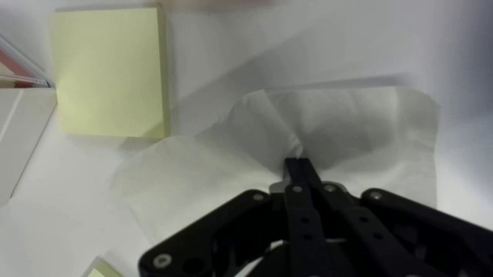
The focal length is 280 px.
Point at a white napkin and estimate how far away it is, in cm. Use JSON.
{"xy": [362, 130], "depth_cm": 15.7}
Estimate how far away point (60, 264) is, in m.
0.235
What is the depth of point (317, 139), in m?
0.162
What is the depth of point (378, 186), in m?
0.165
